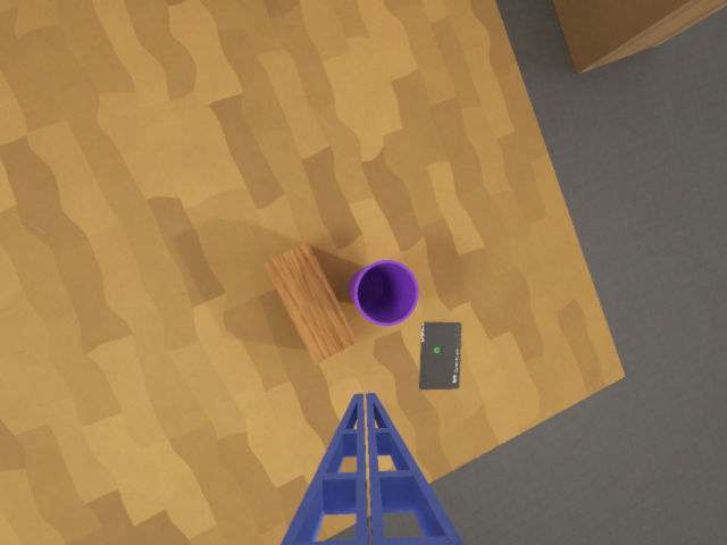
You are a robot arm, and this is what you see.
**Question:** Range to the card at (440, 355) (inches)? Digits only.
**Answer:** 19.5

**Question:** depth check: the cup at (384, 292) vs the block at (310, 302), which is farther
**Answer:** cup

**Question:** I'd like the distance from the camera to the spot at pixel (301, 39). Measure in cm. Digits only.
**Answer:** 45.4

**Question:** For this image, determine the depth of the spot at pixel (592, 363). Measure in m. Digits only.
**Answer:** 0.540

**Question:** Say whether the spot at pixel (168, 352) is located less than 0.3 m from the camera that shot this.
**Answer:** No

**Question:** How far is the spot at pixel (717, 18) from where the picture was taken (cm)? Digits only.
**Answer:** 161.0

